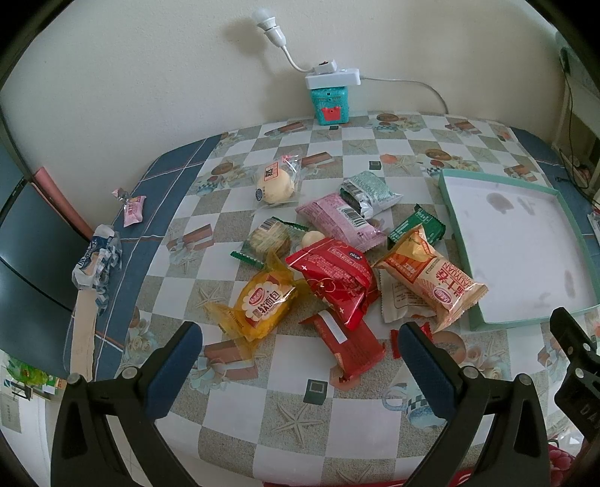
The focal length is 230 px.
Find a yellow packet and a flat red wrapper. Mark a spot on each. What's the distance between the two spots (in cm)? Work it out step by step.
Yellow packet: at (263, 304), depth ≈ 21.5 cm
Flat red wrapper: at (349, 345), depth ≈ 19.4 cm
Difference in the image plane ≈ 8.7 cm
Depth difference = 21.5 - 19.4 = 2.1 cm
Straight-line distance = √(difference in the image plane² + depth difference²) = √(8.7² + 2.1²) = 8.9 cm
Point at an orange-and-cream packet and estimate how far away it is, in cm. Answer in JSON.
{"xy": [431, 277], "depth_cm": 17.4}
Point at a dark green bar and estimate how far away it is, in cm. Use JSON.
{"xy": [429, 221], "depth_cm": 24.4}
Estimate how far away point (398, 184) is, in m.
0.32
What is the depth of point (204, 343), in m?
0.25
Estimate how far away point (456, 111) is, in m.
0.41
